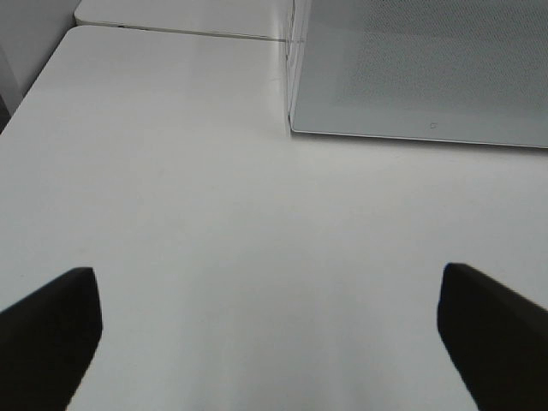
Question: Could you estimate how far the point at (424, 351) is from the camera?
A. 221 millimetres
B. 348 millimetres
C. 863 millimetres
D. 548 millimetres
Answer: B

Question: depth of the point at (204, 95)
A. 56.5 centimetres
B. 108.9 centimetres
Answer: A

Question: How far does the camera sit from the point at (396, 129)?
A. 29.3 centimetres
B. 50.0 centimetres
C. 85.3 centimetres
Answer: B

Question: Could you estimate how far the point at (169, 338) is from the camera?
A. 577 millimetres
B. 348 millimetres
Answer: B

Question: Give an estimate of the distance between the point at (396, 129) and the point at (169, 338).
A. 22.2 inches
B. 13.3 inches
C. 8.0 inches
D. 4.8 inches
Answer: B

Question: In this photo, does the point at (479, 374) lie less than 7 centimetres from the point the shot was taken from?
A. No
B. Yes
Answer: A

